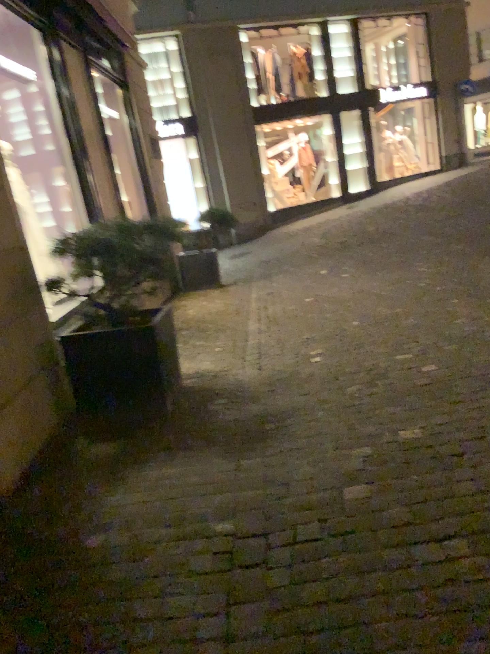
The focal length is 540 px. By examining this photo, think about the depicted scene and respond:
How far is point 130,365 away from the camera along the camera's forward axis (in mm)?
3402

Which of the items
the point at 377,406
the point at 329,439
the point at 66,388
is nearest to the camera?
the point at 329,439

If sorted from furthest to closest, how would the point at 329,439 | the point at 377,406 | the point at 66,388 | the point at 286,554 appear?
the point at 66,388
the point at 377,406
the point at 329,439
the point at 286,554

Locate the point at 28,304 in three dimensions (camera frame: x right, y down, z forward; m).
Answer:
(-1.28, -0.09, 3.22)

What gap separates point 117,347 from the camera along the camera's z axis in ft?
11.1

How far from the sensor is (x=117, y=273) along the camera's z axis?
132 inches

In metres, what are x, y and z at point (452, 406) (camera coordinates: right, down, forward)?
(1.04, 0.43, 2.72)

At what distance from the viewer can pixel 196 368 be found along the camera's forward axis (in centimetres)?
437

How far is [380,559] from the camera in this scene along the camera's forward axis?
178 cm

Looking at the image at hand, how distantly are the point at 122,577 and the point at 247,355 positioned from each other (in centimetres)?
266

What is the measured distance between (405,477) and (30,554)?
1.55 meters

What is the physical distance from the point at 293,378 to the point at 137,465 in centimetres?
133

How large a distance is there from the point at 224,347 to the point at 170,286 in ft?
4.86

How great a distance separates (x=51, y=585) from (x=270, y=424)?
4.71 ft

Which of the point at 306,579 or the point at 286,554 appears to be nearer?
the point at 306,579

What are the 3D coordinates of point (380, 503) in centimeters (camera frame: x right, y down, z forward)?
(52, 70, 208)

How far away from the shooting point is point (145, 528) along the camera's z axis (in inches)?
88.3

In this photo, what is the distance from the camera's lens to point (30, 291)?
329 centimetres

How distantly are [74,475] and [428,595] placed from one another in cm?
187

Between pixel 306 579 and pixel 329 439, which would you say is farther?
pixel 329 439

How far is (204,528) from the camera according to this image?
7.16 ft

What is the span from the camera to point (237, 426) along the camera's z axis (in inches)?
123
